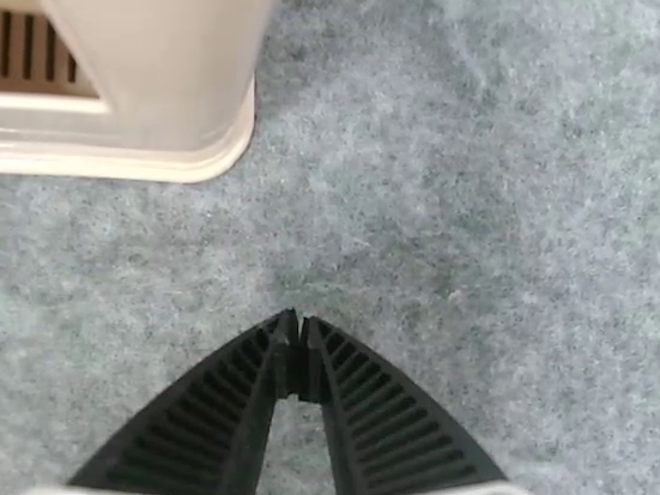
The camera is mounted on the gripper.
Is the surface at (473, 400) further back in the scene than the surface at (86, 164)?
A) Yes B) No
A)

Is the surface at (158, 181) further back in the scene than the surface at (648, 161)?
A) No B) Yes
A)

how far is the surface at (158, 181) from the surface at (369, 201) in real life
A) 5.7 centimetres B) 3.2 centimetres
A)

Taking depth into account, what's the distance between the surface at (648, 161) and the surface at (494, 266)?
A) 22.5 centimetres B) 6.2 centimetres C) 3.3 centimetres D) 11.8 centimetres
B)

